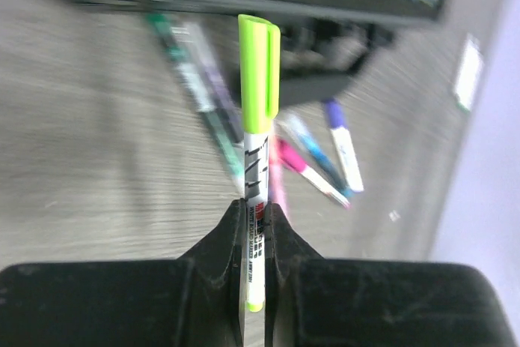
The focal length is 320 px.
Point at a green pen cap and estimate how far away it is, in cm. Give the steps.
Pixel: (260, 34)
Endpoints: (241, 74), (279, 73)
Size in pixels = √((279 − 241)² + (74 − 73)²) = 38 px
Physical size ≈ 1.2 cm
Distance = focal length × physical size ÷ size in pixels = 320 × 1.2 ÷ 38 = 10.1 cm
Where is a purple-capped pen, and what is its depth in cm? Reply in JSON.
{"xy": [334, 115], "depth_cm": 29.5}
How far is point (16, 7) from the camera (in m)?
0.129
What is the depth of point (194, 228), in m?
0.222
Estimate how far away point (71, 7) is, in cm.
14.2
